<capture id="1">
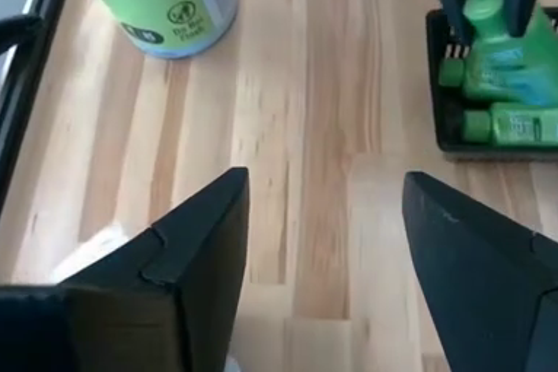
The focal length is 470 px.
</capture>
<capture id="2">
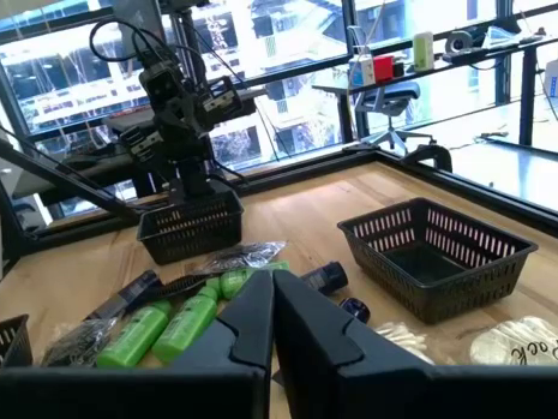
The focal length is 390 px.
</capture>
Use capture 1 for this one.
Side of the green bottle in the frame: right.
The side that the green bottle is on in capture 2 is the left.
